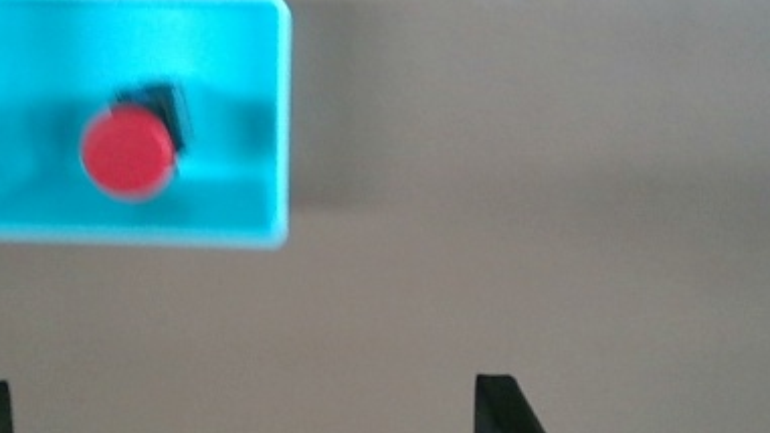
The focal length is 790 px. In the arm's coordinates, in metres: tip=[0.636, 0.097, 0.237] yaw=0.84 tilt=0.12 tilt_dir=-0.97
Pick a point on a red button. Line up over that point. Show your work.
Red button: at (130, 154)
Going straight down, the gripper lands at: (284, 161)
Error right in the picture ≈ -0.064 m
Error up in the picture ≈ 0.006 m
Picture right, in the arm's axes = (cos(yaw), sin(yaw)) = (cos(0.84), sin(0.84)) = (0.667, 0.745)
Picture up, in the arm's axes = (-sin(yaw), cos(yaw)) = (-0.745, 0.667)
Move = error right × picture right + error up × picture up = -0.064 × (0.667, 0.745) + 0.006 × (-0.745, 0.667) = (-0.047, -0.044) m
Goal = tip + move = (0.636, 0.097) + (-0.047, -0.044) = (0.589, 0.053) m
Length of the move = √((-0.047)² + (-0.044)²) = 0.064 m
Lined up already (within 0.02 m)? 0.064 ≥ 0.02, so no
